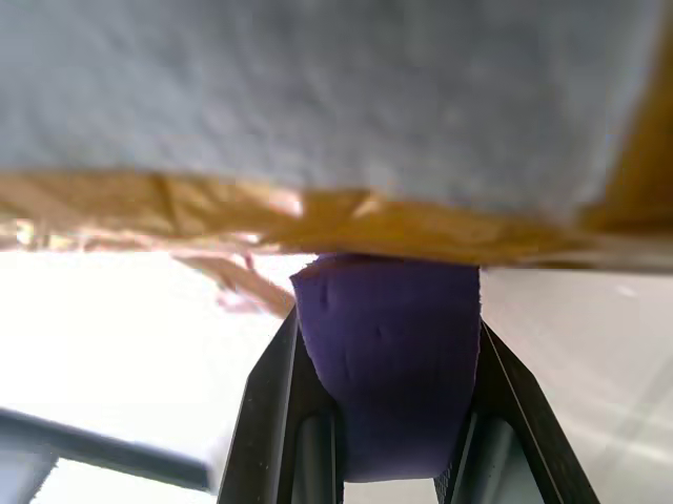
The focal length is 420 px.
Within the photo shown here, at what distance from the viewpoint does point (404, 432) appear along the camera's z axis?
0.212 ft

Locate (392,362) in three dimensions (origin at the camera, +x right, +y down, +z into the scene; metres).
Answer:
(0.008, 0.016, 0.061)

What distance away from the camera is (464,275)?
0.060 meters

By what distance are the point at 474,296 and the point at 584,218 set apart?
0.022m

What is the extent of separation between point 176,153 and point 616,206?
0.230 feet

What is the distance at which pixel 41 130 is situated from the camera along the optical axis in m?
0.069

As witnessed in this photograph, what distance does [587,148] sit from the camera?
61 millimetres

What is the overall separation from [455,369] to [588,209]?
0.032m

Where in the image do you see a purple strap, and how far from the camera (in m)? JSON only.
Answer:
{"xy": [388, 400], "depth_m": 0.062}

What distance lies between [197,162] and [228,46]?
0.060 ft

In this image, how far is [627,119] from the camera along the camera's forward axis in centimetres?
6.0

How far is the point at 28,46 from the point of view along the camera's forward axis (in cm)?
6.3

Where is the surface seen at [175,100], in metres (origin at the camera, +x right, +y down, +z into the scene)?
(-0.025, -0.024, 0.066)

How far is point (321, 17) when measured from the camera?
59mm

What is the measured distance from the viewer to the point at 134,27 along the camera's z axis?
0.201 ft
